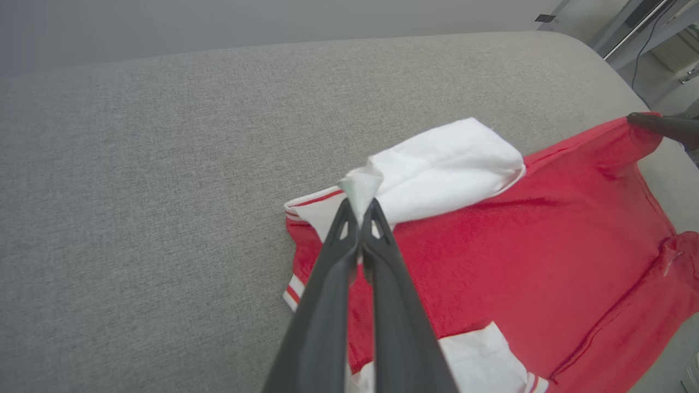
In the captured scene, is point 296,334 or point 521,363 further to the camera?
point 521,363

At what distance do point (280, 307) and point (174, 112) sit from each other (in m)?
0.183

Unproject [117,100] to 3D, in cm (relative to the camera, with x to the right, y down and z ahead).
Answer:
(-19.8, -7.5, 22.1)

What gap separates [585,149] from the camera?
0.966ft

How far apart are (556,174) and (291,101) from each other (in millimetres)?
288

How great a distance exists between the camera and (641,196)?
309mm

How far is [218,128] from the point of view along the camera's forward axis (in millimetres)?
223

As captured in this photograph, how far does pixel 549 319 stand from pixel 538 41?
0.467m

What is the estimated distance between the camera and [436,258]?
8.32 inches

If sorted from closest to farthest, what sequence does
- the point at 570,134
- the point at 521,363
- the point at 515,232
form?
the point at 521,363, the point at 515,232, the point at 570,134

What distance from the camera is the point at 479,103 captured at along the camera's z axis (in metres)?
0.311

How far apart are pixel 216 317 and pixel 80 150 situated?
16.4cm

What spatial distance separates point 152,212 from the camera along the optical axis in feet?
0.601

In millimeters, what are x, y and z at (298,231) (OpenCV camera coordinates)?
(-36, 31, 192)

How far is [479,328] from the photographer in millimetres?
197

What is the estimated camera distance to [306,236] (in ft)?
0.625

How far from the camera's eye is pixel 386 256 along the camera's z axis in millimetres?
75

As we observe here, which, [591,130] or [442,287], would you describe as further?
[591,130]

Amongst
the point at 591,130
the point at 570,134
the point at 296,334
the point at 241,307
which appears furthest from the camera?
the point at 570,134

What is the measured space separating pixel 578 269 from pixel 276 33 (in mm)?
557

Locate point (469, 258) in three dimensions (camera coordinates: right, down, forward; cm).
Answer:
(10.0, 5.8, 21.8)

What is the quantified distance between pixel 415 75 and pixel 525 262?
22.8cm

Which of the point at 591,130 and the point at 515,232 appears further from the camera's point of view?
the point at 591,130
